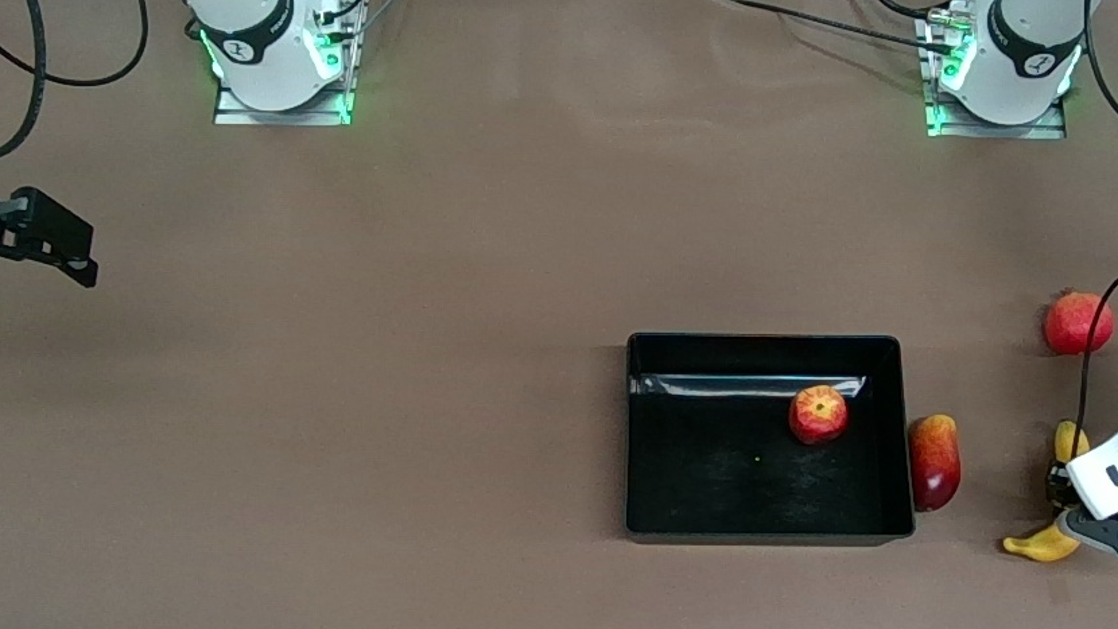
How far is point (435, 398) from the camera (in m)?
1.121
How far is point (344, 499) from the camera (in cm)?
108.2
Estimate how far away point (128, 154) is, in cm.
123.9
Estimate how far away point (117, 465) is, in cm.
109.4
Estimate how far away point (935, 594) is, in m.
1.043
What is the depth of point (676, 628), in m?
1.030
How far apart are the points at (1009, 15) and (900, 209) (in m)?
0.270
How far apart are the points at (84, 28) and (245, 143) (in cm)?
33.4
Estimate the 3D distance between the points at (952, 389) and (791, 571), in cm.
32.2
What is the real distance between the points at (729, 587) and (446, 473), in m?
0.374
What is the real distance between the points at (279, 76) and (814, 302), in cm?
80.1
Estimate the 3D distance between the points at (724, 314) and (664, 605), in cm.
38.9
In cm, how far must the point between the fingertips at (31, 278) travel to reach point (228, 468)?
44.0
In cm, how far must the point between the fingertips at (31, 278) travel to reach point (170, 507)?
45.6
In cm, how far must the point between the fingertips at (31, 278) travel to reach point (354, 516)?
46.8
